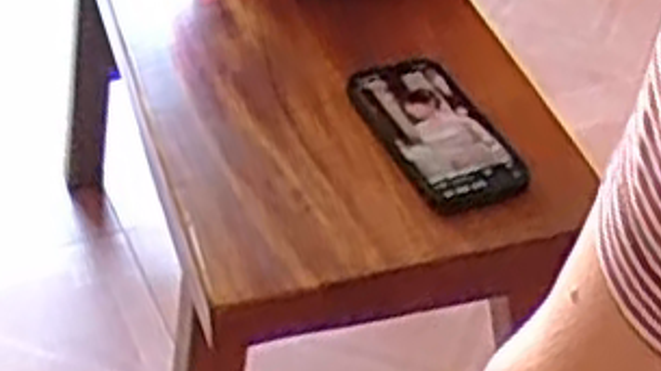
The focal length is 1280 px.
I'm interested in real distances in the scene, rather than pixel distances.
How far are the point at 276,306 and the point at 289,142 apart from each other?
16.1cm

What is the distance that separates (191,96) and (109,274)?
547 millimetres

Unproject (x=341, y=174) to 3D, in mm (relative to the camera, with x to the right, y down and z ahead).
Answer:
(8, -8, 916)

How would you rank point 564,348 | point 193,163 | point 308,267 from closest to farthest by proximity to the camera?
1. point 564,348
2. point 308,267
3. point 193,163

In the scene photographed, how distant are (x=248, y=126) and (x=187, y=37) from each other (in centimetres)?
13.9

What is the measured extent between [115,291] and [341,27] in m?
0.553

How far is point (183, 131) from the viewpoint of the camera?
98.9 cm

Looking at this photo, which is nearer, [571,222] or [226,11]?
[571,222]

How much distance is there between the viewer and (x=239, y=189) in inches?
36.15

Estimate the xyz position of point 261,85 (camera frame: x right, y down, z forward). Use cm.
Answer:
(-5.5, -7.9, 101.6)

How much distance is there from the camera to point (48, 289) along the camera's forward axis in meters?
1.497

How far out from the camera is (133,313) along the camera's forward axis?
1.450 metres

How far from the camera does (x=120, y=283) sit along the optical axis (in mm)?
1506

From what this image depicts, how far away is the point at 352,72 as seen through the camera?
3.305 ft

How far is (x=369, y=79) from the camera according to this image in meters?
1.006

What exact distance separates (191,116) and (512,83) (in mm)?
252

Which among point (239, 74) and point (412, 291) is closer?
point (412, 291)

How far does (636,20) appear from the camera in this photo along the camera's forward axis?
2.026 meters

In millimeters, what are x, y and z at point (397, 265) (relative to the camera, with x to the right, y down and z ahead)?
(45, 53, 856)

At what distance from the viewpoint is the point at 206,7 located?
111.0 centimetres

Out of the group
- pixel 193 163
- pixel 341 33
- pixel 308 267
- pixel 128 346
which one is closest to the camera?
pixel 308 267

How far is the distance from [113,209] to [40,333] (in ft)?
0.649
